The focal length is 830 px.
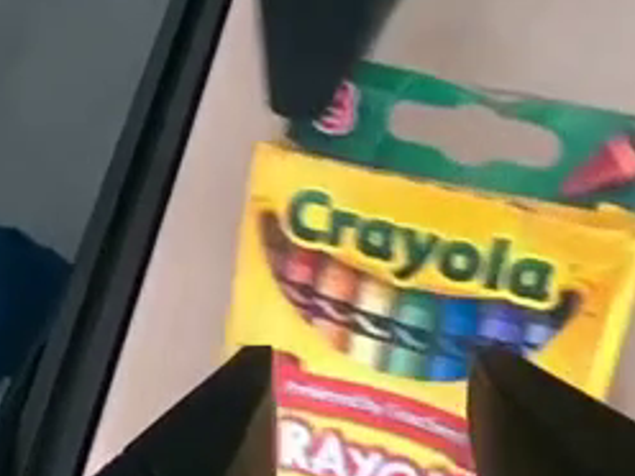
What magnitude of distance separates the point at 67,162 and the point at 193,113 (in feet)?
3.61

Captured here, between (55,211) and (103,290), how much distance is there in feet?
3.54

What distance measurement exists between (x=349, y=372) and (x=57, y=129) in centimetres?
126.9

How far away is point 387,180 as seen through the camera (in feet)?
0.47

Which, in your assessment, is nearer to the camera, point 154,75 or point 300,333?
point 300,333

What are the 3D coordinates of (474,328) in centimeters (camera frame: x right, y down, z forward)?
(2.7, 1.5, 14.2)

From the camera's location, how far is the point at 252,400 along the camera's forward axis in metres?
0.09

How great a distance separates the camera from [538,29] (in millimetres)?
247

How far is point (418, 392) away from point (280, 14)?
0.07 metres

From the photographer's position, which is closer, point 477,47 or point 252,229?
point 252,229

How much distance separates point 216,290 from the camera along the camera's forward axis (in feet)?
0.73

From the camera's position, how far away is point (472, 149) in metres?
0.15

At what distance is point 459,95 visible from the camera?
0.500 ft

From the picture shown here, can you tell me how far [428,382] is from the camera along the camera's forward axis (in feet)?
0.48

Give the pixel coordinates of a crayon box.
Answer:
[441, 374]

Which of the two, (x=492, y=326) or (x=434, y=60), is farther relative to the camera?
(x=434, y=60)

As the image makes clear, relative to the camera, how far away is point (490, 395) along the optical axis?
94 millimetres

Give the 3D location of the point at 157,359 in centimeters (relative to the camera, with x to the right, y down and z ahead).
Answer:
(-4.2, 3.2, 21.6)
